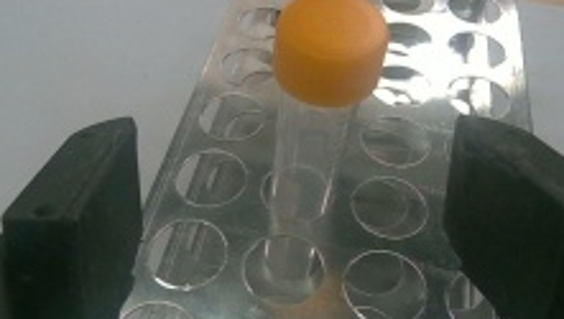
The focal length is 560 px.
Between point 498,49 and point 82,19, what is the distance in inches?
8.89

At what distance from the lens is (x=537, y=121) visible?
0.895ft

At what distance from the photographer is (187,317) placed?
123mm

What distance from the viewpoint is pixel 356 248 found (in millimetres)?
134

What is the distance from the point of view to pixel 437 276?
0.130 metres

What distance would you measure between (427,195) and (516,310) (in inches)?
2.51

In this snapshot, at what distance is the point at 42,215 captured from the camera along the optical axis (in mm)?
71

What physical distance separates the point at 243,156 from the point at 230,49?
0.047 m

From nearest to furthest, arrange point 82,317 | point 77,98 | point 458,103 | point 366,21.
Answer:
point 82,317 < point 366,21 < point 458,103 < point 77,98

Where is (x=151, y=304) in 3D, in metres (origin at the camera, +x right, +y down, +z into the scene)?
(-0.030, 0.033, 0.125)

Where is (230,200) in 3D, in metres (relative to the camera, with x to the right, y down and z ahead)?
(-0.013, 0.011, 0.145)

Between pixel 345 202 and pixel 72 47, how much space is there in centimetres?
21.0

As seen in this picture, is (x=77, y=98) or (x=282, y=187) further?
(x=77, y=98)

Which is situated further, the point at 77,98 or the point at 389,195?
the point at 77,98

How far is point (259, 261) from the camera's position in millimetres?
133

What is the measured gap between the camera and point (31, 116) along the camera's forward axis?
26.0 cm

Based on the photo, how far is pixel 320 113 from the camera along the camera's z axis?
106mm

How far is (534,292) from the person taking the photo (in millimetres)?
79

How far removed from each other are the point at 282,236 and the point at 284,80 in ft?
0.157

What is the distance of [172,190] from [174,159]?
10mm

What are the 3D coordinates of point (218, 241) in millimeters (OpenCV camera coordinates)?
(-16, 20, 137)

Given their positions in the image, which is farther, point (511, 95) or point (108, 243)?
point (511, 95)

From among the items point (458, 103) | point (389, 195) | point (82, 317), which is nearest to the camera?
point (82, 317)
